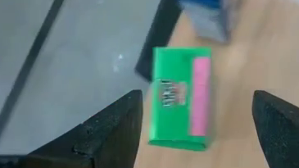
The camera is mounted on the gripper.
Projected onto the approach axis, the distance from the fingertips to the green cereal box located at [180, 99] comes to 6.8 cm.
